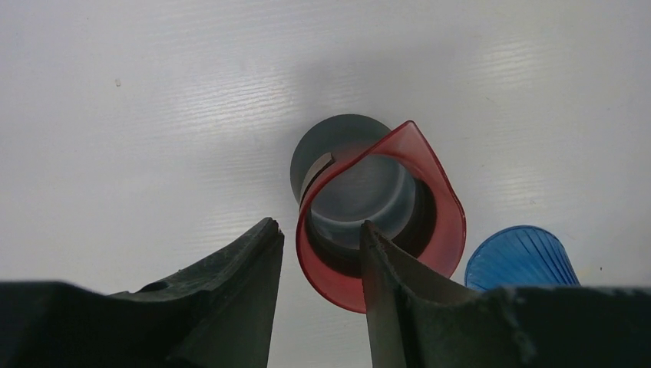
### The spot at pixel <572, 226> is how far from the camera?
About 0.289 m

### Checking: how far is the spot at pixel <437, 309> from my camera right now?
About 0.041 m

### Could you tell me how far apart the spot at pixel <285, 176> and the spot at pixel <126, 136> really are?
About 0.122 m

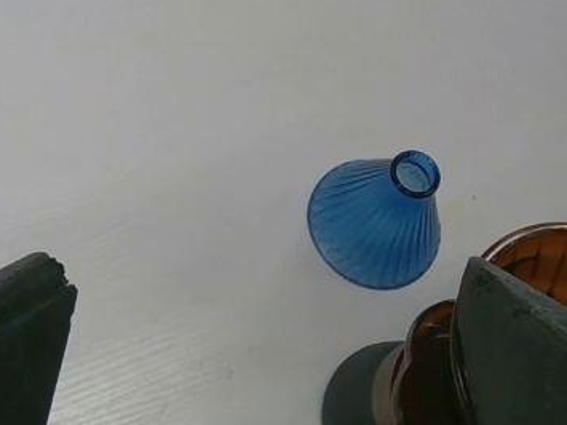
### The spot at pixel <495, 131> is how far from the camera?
About 0.529 m

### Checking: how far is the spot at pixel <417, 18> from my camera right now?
About 0.556 m

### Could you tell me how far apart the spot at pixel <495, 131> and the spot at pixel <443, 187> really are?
About 0.070 m

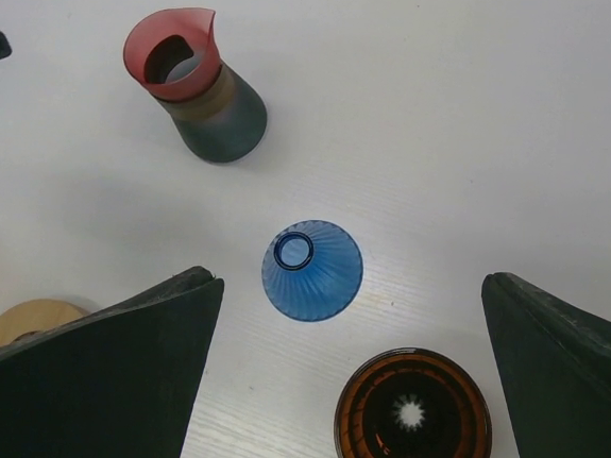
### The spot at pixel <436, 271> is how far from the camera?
About 0.409 m

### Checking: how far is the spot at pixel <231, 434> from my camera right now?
About 0.409 m

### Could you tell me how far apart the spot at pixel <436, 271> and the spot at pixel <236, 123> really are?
About 0.231 m

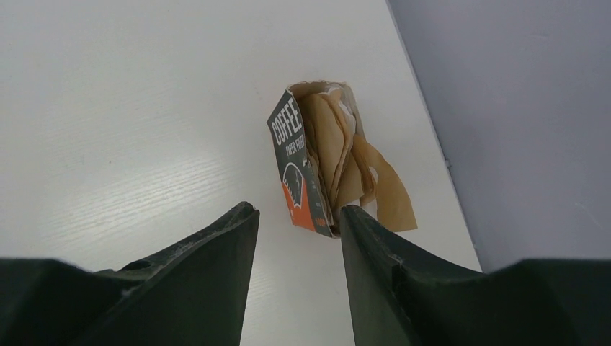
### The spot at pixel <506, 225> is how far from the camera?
About 0.417 m

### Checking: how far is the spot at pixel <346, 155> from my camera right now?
About 0.222 m

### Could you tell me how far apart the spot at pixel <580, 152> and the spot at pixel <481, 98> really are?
About 0.124 m

